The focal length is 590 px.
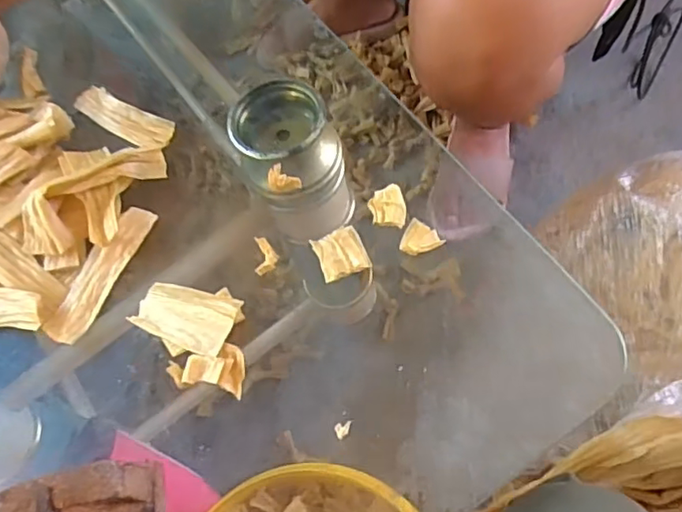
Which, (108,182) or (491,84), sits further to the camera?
(491,84)

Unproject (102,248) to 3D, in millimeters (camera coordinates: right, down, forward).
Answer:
(-156, -5, 387)

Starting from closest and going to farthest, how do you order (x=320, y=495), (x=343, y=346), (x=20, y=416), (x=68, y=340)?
(x=68, y=340)
(x=20, y=416)
(x=320, y=495)
(x=343, y=346)

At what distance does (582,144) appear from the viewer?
88.5cm

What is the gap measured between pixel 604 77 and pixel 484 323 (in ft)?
2.352

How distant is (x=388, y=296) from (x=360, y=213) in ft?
0.459

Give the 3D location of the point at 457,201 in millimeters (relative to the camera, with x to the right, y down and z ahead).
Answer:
(165, -77, 843)

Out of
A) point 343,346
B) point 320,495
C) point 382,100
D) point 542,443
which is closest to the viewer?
point 542,443

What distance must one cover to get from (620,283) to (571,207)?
107 mm

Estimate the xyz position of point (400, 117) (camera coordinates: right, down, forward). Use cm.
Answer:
(9.3, -21.7, 93.1)

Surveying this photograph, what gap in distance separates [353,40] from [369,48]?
3.8 centimetres

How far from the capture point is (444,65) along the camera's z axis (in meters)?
0.505

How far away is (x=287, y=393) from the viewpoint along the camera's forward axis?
0.816 metres

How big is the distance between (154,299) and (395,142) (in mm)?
623

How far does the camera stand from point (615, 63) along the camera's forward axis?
899 millimetres

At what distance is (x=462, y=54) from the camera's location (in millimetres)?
498

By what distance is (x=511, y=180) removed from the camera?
872 millimetres

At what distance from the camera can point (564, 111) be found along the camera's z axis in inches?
35.57

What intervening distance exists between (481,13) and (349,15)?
53.7 centimetres

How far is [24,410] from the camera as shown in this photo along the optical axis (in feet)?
1.615

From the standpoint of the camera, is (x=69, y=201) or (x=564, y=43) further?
(x=564, y=43)

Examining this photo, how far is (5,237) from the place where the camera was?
0.394 m

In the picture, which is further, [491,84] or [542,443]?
[491,84]
